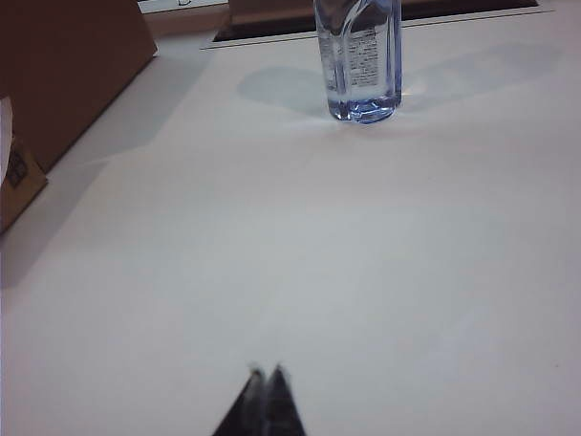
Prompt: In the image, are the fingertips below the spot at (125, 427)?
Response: No.

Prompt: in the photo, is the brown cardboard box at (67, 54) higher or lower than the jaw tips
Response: In the photo, the brown cardboard box at (67, 54) appears higher than the jaw tips.

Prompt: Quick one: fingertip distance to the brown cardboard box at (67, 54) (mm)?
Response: The brown cardboard box at (67, 54) is 403 millimetres away.

